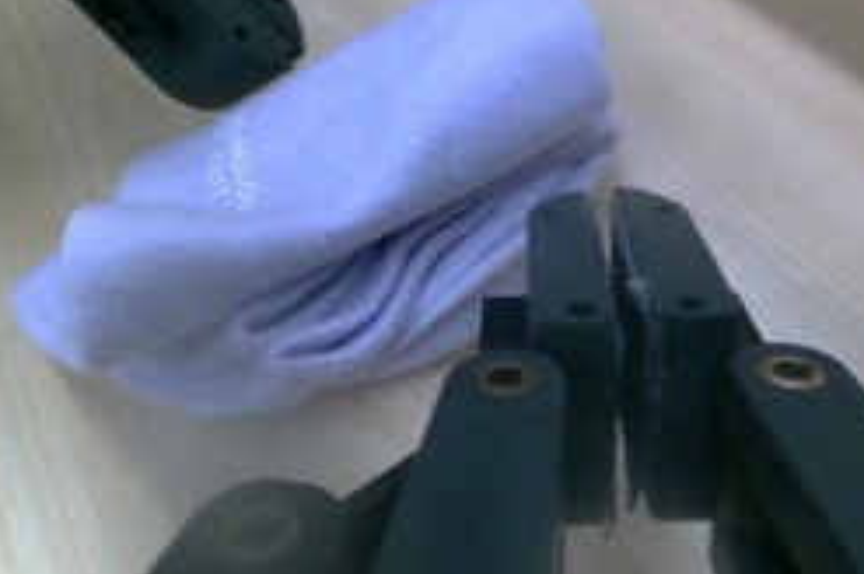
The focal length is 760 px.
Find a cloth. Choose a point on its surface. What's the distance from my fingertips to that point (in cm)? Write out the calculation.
Where the fingertips would meet: pixel (594, 253), depth ≈ 11.2 cm
Cloth: pixel (281, 271), depth ≈ 11.2 cm
Forward = object depth - fingertip depth = 11.2 - 11.2 = 0.0 cm
Right of the fingertips ≈ -4.6 cm
Down from the fingertips ≈ 0.3 cm
Total distance = √(forward² + right² + down²) = √(0.0² + (-4.6)² + 0.3²) = 4.6 cm
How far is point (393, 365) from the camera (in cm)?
12.9
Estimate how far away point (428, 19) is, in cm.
12.1
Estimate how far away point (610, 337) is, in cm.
6.6
